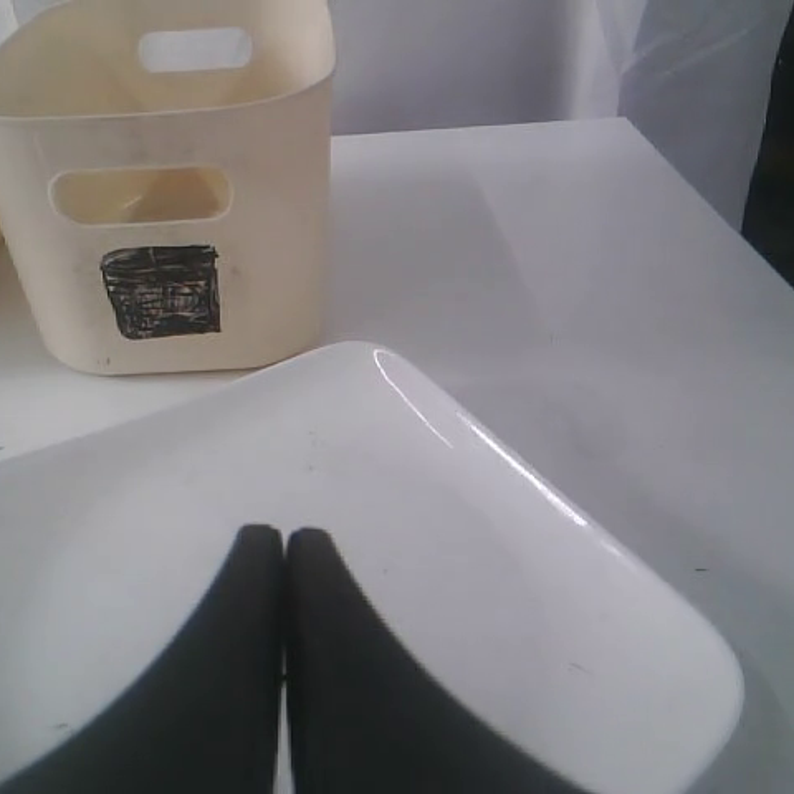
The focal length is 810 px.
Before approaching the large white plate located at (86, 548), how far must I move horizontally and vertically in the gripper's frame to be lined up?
Shift 3.0 in left and 4.5 in down.
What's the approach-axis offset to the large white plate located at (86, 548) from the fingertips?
7.2 in from the fingertips.
